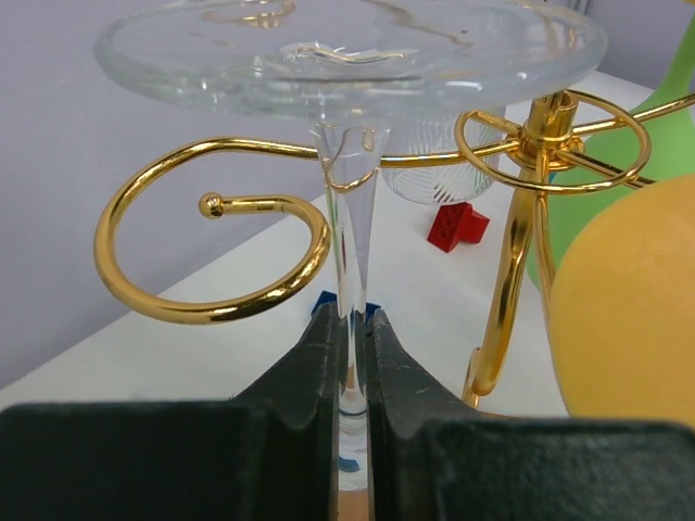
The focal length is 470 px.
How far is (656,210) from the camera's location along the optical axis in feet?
0.28

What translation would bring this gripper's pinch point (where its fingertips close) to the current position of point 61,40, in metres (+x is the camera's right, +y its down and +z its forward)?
(-0.218, -0.186, 0.203)

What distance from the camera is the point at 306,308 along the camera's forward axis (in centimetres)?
50.2

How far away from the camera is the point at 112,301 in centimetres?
50.4

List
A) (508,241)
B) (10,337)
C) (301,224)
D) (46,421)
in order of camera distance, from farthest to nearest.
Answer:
1. (301,224)
2. (10,337)
3. (508,241)
4. (46,421)

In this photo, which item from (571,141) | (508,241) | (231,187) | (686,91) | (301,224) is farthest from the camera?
(301,224)

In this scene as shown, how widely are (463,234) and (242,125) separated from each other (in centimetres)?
27.7

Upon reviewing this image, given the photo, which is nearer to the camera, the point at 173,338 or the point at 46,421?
the point at 46,421

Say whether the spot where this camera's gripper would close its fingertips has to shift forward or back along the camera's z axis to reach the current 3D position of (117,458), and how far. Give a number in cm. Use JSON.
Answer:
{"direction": "back", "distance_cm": 11.8}

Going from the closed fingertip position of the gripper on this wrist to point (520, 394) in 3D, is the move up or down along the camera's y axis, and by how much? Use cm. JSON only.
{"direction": "down", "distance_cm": 10.2}

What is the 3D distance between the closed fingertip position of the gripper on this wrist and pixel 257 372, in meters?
0.33

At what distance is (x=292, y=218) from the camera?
0.60 m

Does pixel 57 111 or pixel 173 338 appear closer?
pixel 57 111

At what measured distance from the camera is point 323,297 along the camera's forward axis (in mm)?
482

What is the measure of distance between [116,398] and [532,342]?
40.3 cm

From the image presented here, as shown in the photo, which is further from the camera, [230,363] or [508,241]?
[230,363]

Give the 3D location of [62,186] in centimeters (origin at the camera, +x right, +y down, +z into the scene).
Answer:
(-24.9, -6.5, 40.9)

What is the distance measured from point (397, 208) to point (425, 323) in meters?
0.18

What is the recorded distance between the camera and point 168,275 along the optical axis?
1.771ft

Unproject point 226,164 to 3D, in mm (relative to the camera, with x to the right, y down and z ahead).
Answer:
(-133, -106, 516)

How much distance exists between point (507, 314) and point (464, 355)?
0.29 m

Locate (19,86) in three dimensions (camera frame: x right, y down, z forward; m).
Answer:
(-0.246, -0.131, 0.350)

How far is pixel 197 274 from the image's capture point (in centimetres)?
54.5

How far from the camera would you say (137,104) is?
41.7cm

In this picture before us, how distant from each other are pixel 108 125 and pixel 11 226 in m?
0.12

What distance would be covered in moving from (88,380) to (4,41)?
299 mm

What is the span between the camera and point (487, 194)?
61.3 cm
